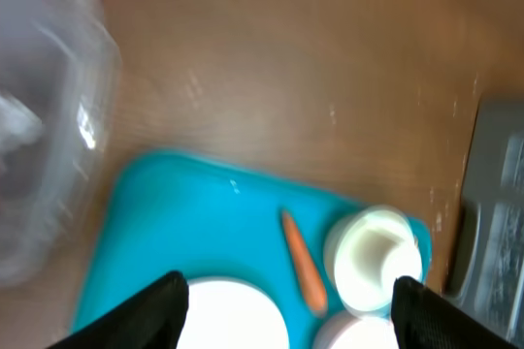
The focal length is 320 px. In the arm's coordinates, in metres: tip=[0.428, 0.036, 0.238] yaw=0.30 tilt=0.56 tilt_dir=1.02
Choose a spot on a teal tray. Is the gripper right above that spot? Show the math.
Teal tray: at (191, 223)
Where the gripper would land: (186, 186)
Offset right in the picture ≈ 0.004 m
Offset up in the picture ≈ -0.037 m
Picture right, in the arm's axes = (cos(yaw), sin(yaw)) = (cos(0.30), sin(0.30)) = (0.955, 0.296)
Picture up, in the arm's axes = (-sin(yaw), cos(yaw)) = (-0.296, 0.955)
Move = offset right · picture right + offset up · picture up = 0.004 · (0.955, 0.296) + (-0.037) · (-0.296, 0.955) = (0.015, -0.034) m
Goal = tip + move = (0.428, 0.036) + (0.015, -0.034) = (0.443, 0.002) m
Distance to move = √(0.015² + (-0.034)²) = 0.037 m
Lined up (within 0.02 m)? 0.037 ≥ 0.02, so no
